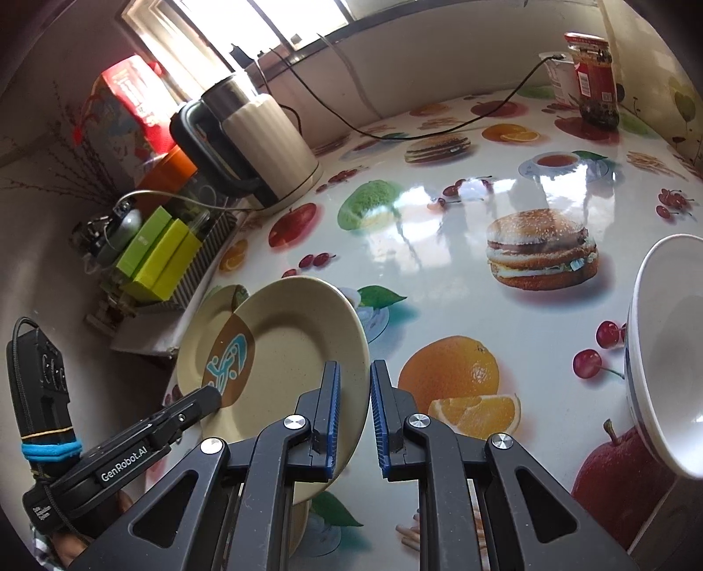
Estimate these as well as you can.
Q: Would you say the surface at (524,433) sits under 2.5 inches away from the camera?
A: No
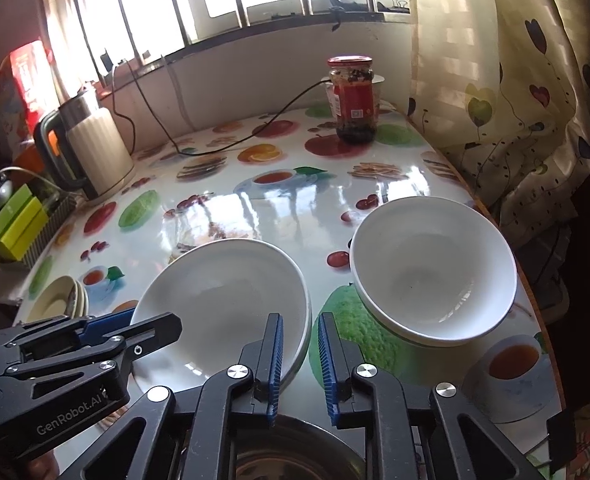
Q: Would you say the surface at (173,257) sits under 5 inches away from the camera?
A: No
